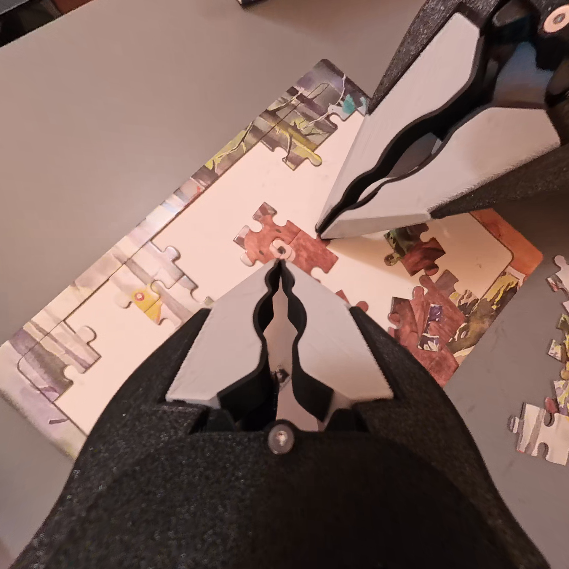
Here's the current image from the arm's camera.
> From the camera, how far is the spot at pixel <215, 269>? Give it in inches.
Approximately 6.1 in.
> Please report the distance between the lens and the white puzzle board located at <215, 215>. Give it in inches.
I'd estimate 6.2 in.
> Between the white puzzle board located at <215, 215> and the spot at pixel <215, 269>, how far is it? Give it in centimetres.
Close to 3.6 cm.
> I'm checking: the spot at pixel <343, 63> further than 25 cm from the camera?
No.
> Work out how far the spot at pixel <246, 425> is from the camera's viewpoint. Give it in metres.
The spot at pixel <246, 425> sits about 0.144 m away.
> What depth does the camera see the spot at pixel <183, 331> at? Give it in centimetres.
I'd estimate 8.4 cm.
